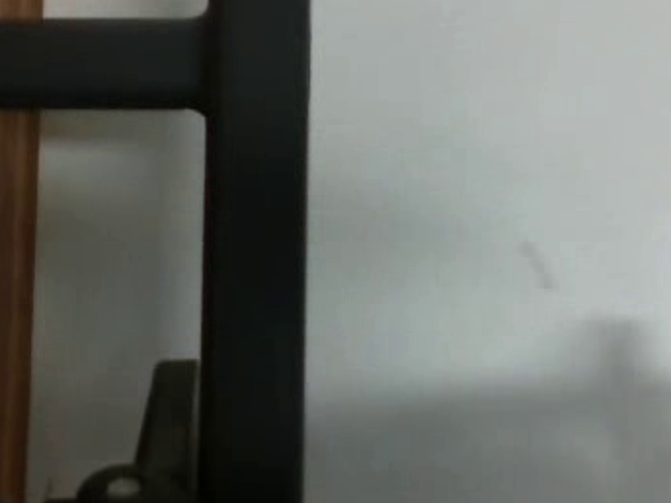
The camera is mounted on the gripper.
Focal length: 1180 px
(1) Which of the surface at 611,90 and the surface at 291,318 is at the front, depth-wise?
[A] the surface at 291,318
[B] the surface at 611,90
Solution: A
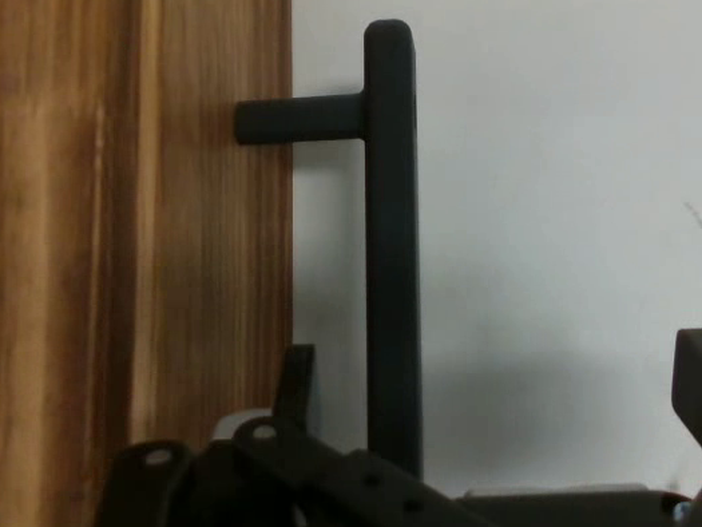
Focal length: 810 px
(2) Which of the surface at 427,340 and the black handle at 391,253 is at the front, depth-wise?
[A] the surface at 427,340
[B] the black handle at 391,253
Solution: B
